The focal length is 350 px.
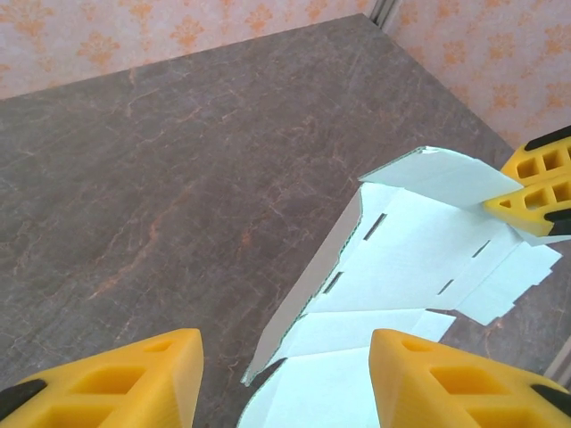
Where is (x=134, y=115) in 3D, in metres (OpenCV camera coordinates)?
(-0.214, -0.145, 0.508)

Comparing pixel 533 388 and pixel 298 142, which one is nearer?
pixel 533 388

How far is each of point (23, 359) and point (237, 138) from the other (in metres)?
0.369

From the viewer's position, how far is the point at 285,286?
0.430 meters

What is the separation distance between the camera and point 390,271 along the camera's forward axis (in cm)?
23.8

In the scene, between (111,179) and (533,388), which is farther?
(111,179)

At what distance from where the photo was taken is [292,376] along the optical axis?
251 millimetres

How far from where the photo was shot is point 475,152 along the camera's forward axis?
0.645 metres

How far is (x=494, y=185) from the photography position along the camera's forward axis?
0.196 m

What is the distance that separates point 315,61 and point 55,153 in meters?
0.472

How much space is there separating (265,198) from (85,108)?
0.287 meters

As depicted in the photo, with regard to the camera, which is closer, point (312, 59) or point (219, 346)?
point (219, 346)

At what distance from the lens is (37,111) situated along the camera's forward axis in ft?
1.559

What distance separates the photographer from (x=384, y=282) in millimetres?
245

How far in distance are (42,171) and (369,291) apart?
0.419m

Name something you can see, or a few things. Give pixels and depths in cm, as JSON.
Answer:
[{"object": "sheet", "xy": [401, 267], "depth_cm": 24.2}]

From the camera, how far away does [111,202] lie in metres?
0.433

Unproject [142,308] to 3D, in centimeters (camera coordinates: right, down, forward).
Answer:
(-15.1, 10.2, 38.0)
